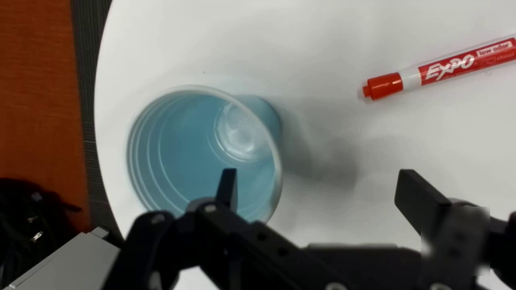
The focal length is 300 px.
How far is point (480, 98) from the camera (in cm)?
23.3
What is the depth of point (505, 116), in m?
0.233
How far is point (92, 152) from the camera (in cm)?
109.6
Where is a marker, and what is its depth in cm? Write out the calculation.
Location: (447, 69)
Edges: (436, 61), (441, 80)
Span in pixels = √((441 - 436)² + (80 - 61)²) = 20 px
Physical span ≈ 1.5 cm
Depth = focal length · physical span / span in pixels = 300 · 1.5 / 20 = 22.5 cm
